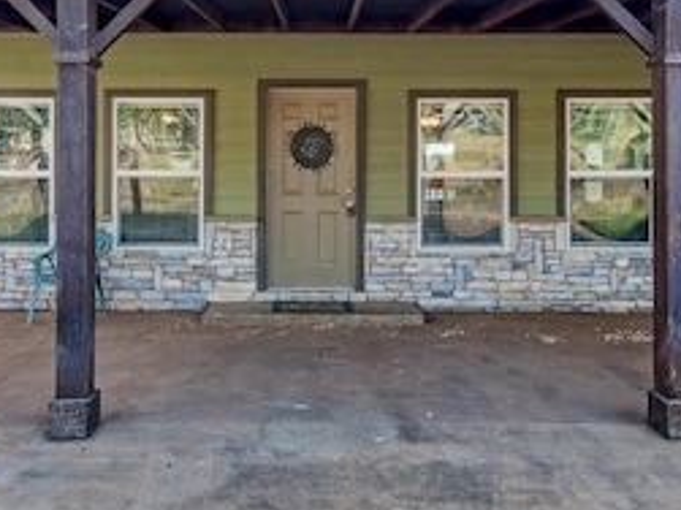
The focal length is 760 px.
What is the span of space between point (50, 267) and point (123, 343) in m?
1.43

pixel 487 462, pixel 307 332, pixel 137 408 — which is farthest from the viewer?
pixel 307 332

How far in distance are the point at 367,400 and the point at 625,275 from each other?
3627 millimetres

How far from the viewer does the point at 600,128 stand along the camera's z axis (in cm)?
709

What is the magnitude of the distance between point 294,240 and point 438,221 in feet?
4.43

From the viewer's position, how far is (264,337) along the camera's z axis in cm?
601

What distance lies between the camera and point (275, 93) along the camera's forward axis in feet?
22.7

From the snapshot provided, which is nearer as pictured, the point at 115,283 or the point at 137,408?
the point at 137,408

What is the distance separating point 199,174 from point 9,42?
2.15m

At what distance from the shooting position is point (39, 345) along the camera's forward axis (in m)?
5.75

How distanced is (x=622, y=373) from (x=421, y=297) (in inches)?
87.4

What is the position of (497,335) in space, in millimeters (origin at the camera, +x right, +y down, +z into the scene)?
(1238, 600, 6187)

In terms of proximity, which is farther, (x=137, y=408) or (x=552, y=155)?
(x=552, y=155)

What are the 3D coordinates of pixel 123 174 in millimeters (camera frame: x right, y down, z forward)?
(-2029, -768, 6923)

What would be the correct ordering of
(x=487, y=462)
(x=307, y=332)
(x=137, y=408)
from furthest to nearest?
1. (x=307, y=332)
2. (x=137, y=408)
3. (x=487, y=462)

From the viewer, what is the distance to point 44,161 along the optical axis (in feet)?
22.7

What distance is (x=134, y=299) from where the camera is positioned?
23.0 feet

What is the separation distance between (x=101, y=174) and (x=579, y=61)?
455cm

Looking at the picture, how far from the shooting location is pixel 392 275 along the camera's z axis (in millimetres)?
7046

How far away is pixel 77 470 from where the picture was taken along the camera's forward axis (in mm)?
3509

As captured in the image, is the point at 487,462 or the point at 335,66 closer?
the point at 487,462

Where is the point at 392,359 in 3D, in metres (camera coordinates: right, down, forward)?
(0.35, 0.70, 5.44)

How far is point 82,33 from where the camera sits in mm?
3605
